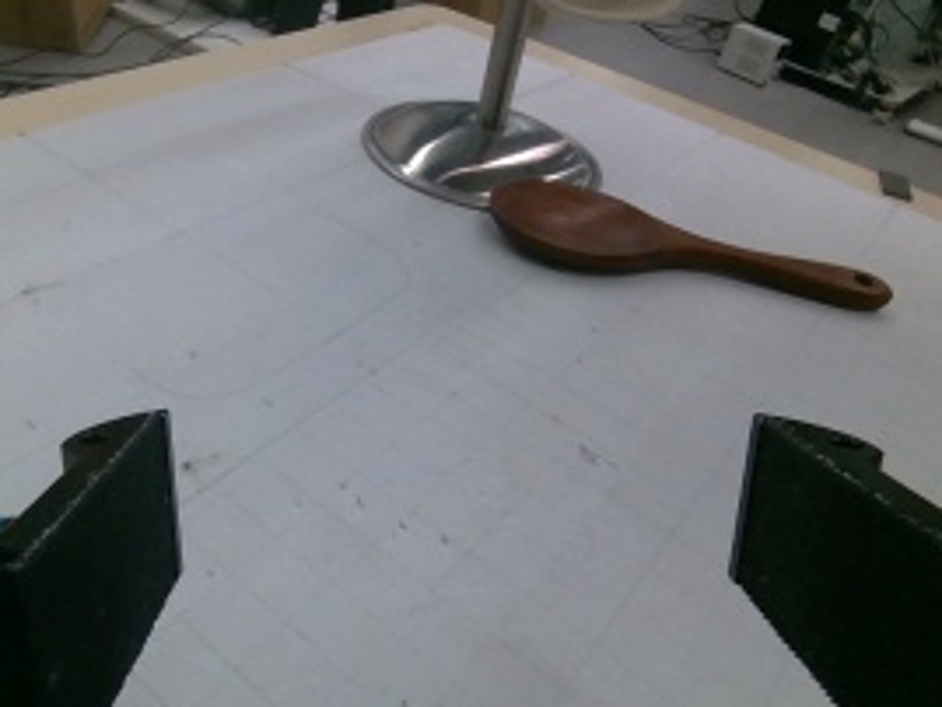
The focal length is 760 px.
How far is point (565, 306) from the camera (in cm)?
36.0
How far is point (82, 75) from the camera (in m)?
1.91
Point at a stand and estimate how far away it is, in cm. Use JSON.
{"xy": [481, 148], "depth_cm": 45.0}
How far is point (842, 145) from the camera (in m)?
2.48
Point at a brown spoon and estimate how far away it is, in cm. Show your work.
Position in the image: (670, 246)
Opposite edges: (492, 206), (883, 304)
Size in pixels = √((883 - 492)² + (304 - 206)²) = 403 px
Real size ≈ 20.9 cm
Depth = focal length × real size / size in pixels = 760 × 20.9 / 403 = 39.4 cm
